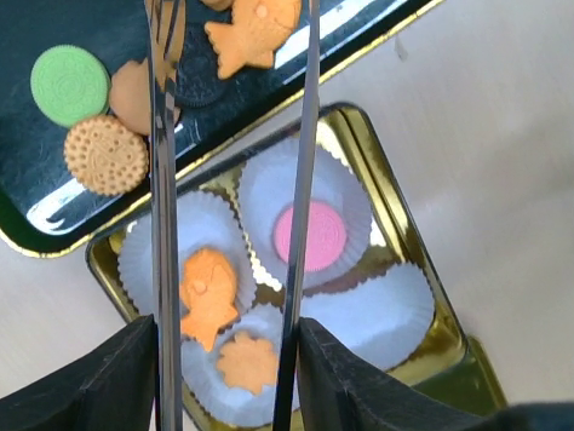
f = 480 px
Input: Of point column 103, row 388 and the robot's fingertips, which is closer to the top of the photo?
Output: the robot's fingertips
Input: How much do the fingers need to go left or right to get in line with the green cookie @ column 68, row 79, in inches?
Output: 4 inches left
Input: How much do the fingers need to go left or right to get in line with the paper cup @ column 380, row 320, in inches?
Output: 4 inches right
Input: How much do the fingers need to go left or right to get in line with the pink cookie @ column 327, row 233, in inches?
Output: 2 inches right
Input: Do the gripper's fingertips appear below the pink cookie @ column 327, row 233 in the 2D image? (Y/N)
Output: Y
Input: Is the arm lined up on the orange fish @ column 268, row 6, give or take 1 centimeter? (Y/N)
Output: N
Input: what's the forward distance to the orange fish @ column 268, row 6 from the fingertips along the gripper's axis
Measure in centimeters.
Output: 19 centimeters
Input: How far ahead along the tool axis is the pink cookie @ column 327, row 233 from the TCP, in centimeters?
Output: 12 centimeters
